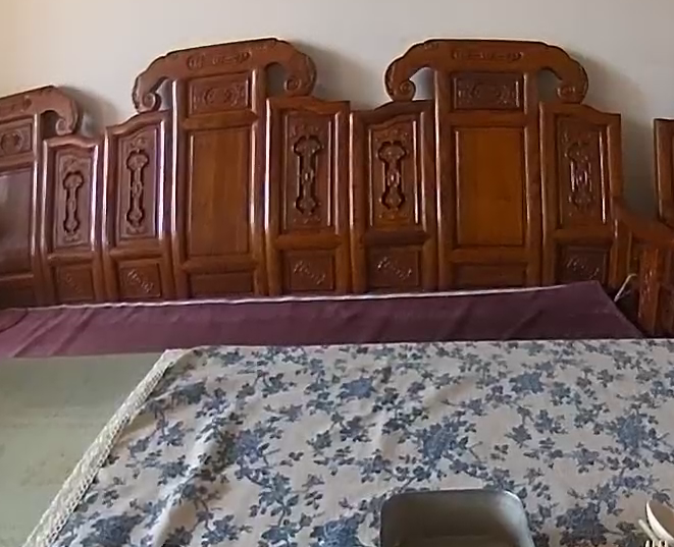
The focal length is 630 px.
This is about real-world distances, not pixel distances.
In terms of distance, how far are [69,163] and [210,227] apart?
1.671 ft

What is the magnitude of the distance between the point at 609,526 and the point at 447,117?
123.6cm

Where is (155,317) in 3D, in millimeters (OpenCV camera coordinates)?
(-460, 98, 1538)

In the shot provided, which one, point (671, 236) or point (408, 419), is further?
point (671, 236)

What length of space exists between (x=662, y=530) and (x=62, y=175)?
1.773 meters

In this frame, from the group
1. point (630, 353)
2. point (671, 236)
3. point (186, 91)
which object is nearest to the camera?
point (630, 353)

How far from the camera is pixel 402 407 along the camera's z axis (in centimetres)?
77.3

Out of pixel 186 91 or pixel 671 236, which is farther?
pixel 186 91

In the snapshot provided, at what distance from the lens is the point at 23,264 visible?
5.799 feet

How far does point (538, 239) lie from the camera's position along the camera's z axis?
154.9 cm

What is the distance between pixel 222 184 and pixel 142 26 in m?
0.552

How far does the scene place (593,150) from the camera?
1520 millimetres

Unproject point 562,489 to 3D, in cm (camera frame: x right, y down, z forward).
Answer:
(22.6, 21.8, 58.0)

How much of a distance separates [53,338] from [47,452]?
2.663 ft

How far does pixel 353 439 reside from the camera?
711 mm

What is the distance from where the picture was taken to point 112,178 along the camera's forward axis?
171.6 centimetres

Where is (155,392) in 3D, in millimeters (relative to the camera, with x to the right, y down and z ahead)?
(-265, 162, 868)

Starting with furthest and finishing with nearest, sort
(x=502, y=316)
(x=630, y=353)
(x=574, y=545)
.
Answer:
(x=502, y=316) → (x=630, y=353) → (x=574, y=545)

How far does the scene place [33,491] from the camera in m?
0.647

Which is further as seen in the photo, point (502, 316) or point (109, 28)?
point (109, 28)

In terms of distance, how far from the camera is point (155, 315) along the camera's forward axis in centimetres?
155.5

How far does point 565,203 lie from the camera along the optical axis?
153.7 cm

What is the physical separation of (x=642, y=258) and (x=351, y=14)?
0.979 metres
